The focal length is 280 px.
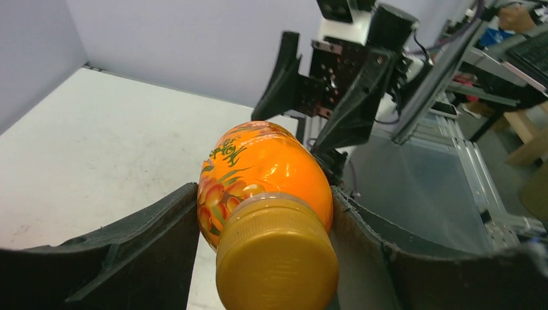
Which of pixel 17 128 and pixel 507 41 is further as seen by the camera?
pixel 17 128

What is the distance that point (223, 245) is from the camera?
3.40 inches

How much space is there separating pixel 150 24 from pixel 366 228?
88.4cm

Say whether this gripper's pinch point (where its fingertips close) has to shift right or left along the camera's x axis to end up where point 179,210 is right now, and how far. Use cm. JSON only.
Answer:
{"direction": "left", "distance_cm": 3.1}

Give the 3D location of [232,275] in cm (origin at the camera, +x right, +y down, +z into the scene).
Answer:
(-1.2, 3.4, 8.0)

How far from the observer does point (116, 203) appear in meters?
0.601

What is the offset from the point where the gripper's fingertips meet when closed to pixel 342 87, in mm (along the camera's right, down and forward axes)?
(87, -100, 177)

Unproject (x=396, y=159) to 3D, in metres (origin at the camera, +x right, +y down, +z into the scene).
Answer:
(0.374, 0.004, 0.841)

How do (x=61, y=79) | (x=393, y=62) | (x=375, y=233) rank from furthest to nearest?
(x=61, y=79) > (x=393, y=62) > (x=375, y=233)

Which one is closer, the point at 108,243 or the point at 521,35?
the point at 108,243

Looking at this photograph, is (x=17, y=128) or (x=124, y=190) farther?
(x=17, y=128)

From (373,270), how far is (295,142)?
7.7 cm

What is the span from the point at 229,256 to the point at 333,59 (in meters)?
0.304

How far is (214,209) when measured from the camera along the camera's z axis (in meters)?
0.113

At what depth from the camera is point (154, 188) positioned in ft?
2.099

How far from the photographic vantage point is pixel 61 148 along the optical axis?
0.662 meters

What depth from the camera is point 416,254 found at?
6.1cm

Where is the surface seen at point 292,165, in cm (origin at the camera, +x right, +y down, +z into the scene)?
(0.8, 0.3, 11.7)

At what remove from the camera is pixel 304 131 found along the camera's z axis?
2.779 ft

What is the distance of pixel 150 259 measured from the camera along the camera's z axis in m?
0.085

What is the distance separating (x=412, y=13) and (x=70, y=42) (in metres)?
0.957

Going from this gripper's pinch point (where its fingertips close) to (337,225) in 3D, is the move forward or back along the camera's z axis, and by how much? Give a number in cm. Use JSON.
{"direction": "back", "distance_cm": 3.4}

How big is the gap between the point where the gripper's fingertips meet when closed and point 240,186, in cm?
4.1

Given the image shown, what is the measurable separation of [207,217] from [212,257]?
0.490m

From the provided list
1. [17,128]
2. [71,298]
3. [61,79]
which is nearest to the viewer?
[71,298]

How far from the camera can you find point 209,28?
763 mm

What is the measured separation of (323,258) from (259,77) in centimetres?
82.1
